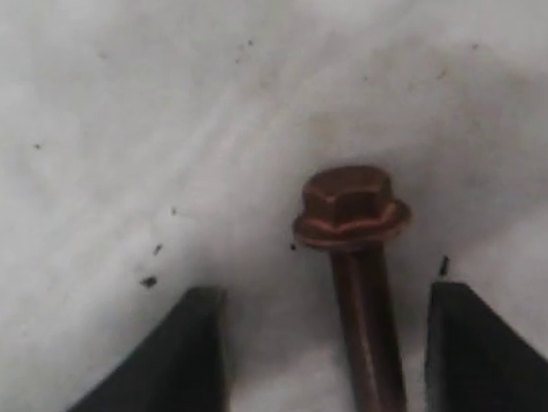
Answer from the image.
Question: How far is the copper bolt located at x=352, y=257 from me, looking through this camera? Answer in cm. Answer in a sentence.
Answer: I'd say 11.7 cm.

Question: Give the depth of the spot at x=307, y=196 relative to the camera. Answer in cm. Tell me briefly.
Answer: Maybe 11.7 cm.

Question: The spot at x=78, y=226 — depth? Answer in cm. Tell me briefly.
Answer: Roughly 11.8 cm from the viewpoint.

Question: Find out if the spot at x=497, y=169 is farther than 7 cm from the camera
(yes/no)
Answer: yes

Question: How much distance separates the camera from the spot at x=185, y=52? Answer in cm. Tell me briefly.
Answer: Around 11.4 cm.

Question: Estimate the true distance between the copper bolt located at x=352, y=257 and the spot at x=18, y=219. Answer in cm. Tell me briefly.
Answer: Somewhere around 5.7 cm.

Question: Give the depth of the spot at x=535, y=134 relative to the camera. Answer in cm. Tell me briefly.
Answer: Somewhere near 12.8 cm.

